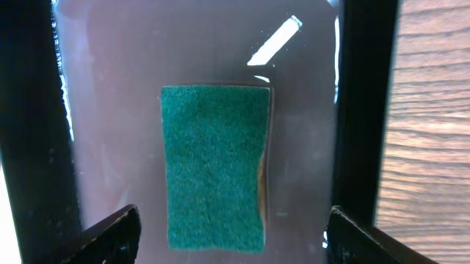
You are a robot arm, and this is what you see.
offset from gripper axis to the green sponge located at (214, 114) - left by 0.9 cm and up by 3.0 cm
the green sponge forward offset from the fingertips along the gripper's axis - 3.8 cm
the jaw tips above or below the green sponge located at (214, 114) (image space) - below
